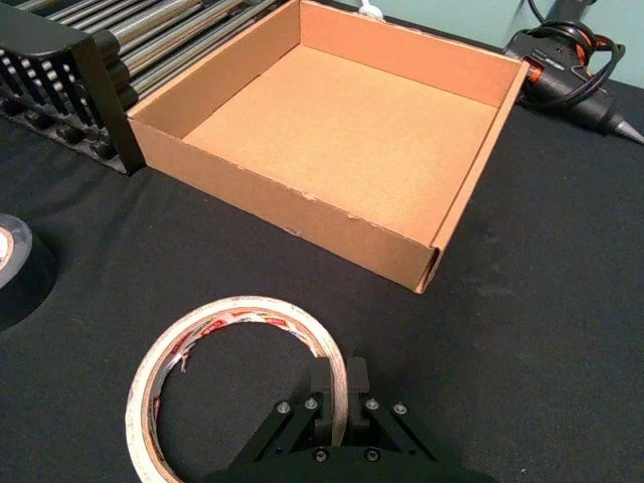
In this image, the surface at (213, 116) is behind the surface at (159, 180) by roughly 4.0cm.
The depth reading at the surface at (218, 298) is 20.6cm.
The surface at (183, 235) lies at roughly 23.0cm from the camera.
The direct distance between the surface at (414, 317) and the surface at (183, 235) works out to 13.7cm.
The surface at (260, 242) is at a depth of 22.9cm.
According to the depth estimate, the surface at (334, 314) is 20.2cm from the camera.
